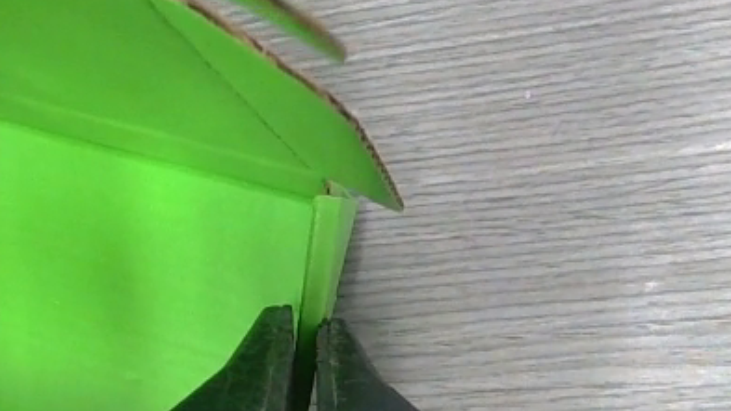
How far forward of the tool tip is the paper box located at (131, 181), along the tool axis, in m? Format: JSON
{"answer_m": 0.035}
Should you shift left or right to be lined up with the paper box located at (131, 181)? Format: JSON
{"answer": "left"}
